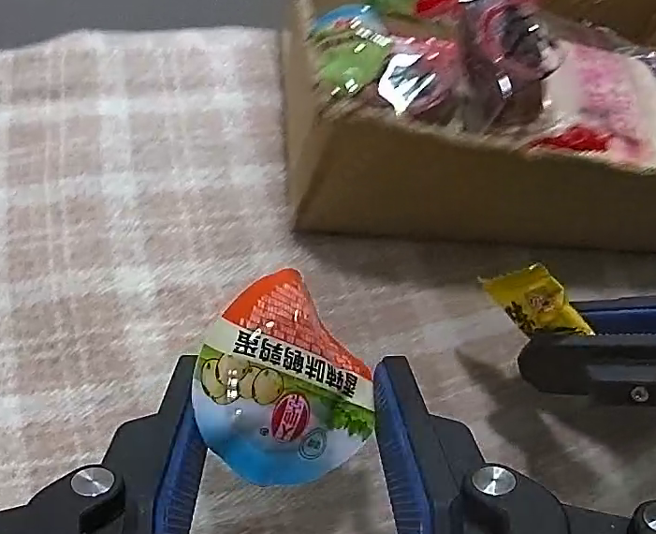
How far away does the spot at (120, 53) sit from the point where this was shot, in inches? About 8.8 in.
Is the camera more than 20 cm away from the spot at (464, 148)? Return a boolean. False
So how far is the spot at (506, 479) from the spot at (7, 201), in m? About 0.179 m.
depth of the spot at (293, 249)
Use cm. About 20.2 cm.
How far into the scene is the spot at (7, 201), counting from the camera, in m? About 0.180 m.
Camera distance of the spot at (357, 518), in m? About 0.163 m.
